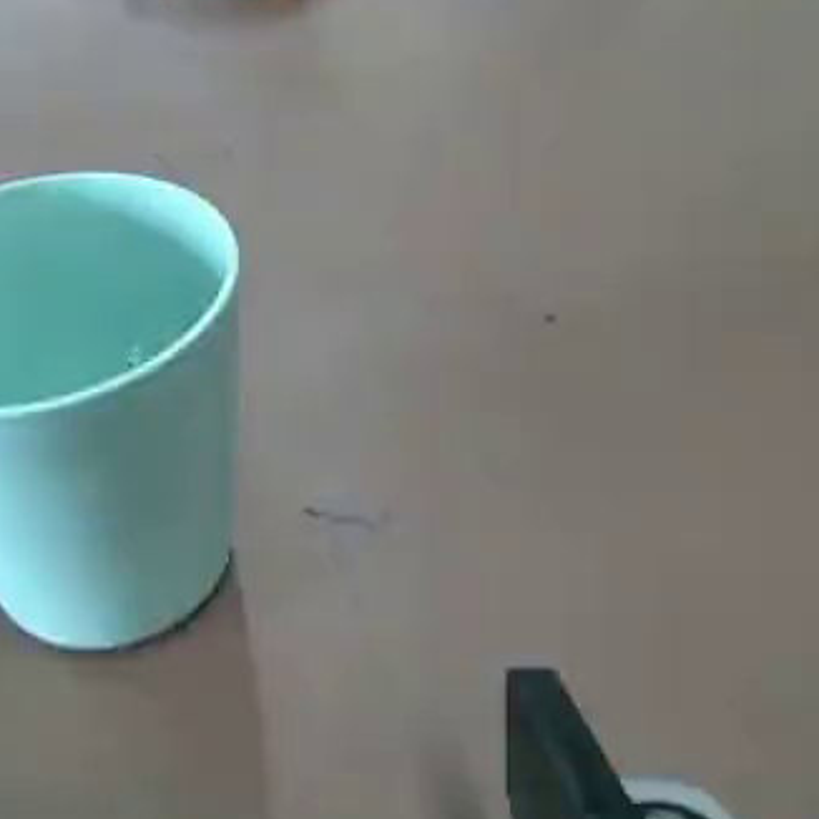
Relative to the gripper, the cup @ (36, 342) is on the left.
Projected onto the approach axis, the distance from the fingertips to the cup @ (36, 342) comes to 0.072 metres.
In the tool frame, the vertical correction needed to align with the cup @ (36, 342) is 0.045 metres up.
